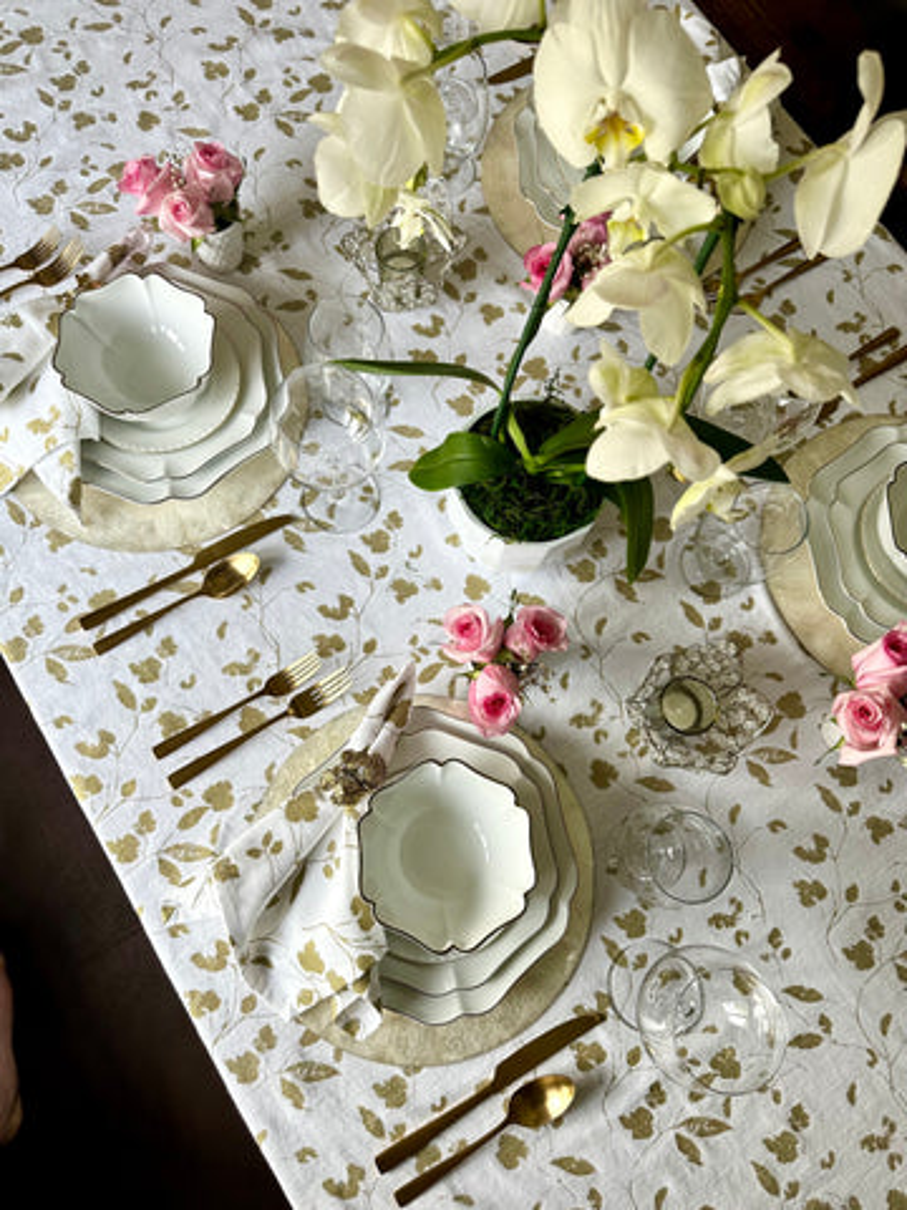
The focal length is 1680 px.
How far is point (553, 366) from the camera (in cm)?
171.5
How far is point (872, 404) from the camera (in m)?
1.744
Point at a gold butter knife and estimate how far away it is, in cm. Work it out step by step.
Position in the image: (492, 1087)
Opposite edges: (379, 1165), (603, 1014)
Span in pixels = √((603 - 379)² + (1165 - 1014)²) = 270 px
Actual span ≈ 23.7 cm
Depth = focal length × actual span / span in pixels = 1680 × 23.7 / 270 = 147.5 cm
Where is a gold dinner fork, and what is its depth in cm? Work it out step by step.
Position in the image: (290, 712)
Opposite edges: (170, 782), (351, 676)
Span in pixels = √((351 - 170)² + (782 - 676)²) = 210 px
Actual span ≈ 19.6 cm
Depth = focal length × actual span / span in pixels = 1680 × 19.6 / 210 = 156.8 cm
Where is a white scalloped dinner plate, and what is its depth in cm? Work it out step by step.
Position in the image: (512, 939)
Opposite edges: (462, 1014), (507, 734)
Span in pixels = √((507 - 462)² + (1014 - 734)²) = 284 px
Actual span ≈ 24.9 cm
Depth = focal length × actual span / span in pixels = 1680 × 24.9 / 284 = 147.3 cm
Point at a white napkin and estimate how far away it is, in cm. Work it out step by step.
Position in the image: (316, 881)
Opposite edges: (283, 1014), (409, 664)
Span in pixels = √((409 - 283)² + (1014 - 664)²) = 372 px
Actual span ≈ 32.7 cm
Depth = focal length × actual span / span in pixels = 1680 × 32.7 / 372 = 147.7 cm
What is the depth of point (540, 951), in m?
1.488
